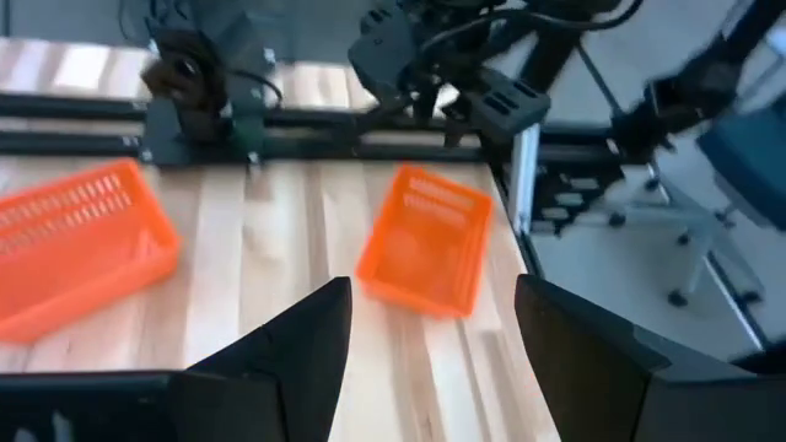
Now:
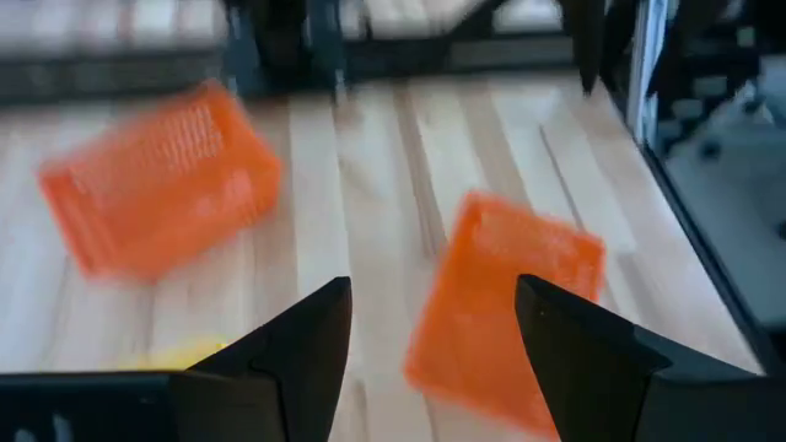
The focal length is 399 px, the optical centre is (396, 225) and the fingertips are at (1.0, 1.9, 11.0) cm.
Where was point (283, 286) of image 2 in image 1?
[169, 352]
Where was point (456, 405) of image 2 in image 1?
out of view
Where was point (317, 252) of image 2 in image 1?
[208, 320]
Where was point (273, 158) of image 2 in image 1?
[179, 227]
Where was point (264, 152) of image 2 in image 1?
[170, 222]
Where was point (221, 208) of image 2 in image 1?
[116, 272]
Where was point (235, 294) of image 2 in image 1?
[118, 357]
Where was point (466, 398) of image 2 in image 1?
out of view
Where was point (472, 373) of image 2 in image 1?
out of view
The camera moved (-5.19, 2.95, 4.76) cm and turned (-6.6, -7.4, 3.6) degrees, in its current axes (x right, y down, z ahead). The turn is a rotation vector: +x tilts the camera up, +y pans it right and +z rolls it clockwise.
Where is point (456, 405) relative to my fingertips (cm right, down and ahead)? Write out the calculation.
Match in image 1: out of view, so can't triangulate
Depth by eye ~ 29.5 cm
Right of the camera = (x - centre x) * depth / focal length = (456 - 396) * 29.5 / 399 = 4.4 cm
Down from the camera = (y - centre y) * depth / focal length = (405 - 225) * 29.5 / 399 = 13.3 cm
Offset = (right, down, depth) - fingertips = (4.4, 13.3, 29.5) - (1.0, 1.9, 11.0) = (3.4, 11.4, 18.5) cm
Between the fingers? no
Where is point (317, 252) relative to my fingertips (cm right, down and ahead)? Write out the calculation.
Match in image 1: (208, 320)
Lens distortion: small
Without the rotation = (208, 320) rotated by (6.6, 7.4, -3.6) degrees = (275, 278)
Parallax in x = 275 - 317 = -42 px
Pixels from centre = 275 - 396 = -121 px
Depth = (focal length * move right - pixels from centre * move ahead) / parallax = (399 * (-5.19) - (-121) * 4.76) / (-42) = (-2070.81 - (-575.96)) / (-42) = -1494.85 / (-42) = 35.6 cm
Right of the camera = (x - centre x) * depth / focal length = (317 - 396) * 35.6 / 399 = -7.0 cm
Down from the camera = (y - centre y) * depth / focal length = (252 - 225) * 35.6 / 399 = 2.4 cm
Offset = (right, down, depth) - fingertips = (-7.0, 2.4, 35.6) - (1.0, 1.9, 11.0) = (-8.0, 0.5, 24.6) cm
Between the fingers? no
